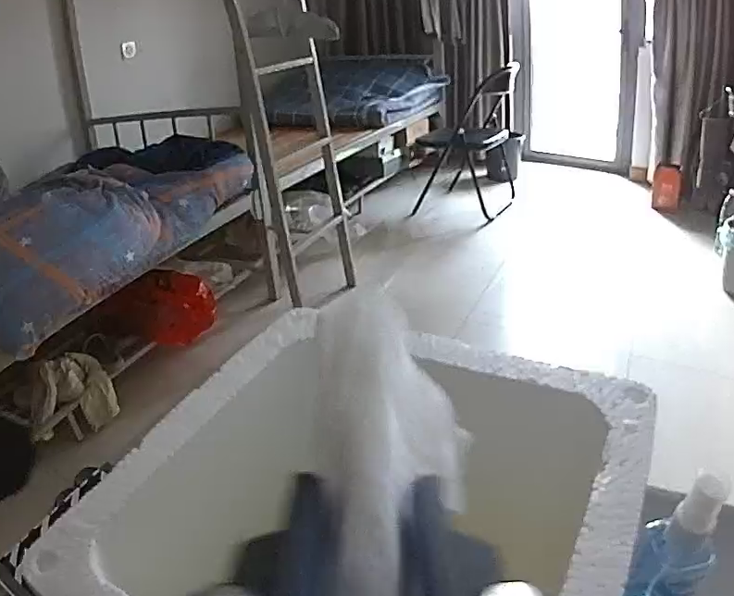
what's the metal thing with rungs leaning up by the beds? a bunk bed ladder
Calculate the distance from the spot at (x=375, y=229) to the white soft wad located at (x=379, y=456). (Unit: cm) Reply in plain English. Taking depth into account, the spot at (x=375, y=229) and the white soft wad located at (x=379, y=456) are 265 cm apart.
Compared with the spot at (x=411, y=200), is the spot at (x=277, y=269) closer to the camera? Yes.
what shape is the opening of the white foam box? it's roughly rectangular with rounded corners.
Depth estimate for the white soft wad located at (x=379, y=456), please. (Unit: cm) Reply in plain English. The picture puts the white soft wad located at (x=379, y=456) at a depth of 10 cm.
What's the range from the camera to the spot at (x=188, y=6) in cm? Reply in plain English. The camera is separated from the spot at (x=188, y=6) by 266 cm.
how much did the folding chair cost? can't tell from the photo
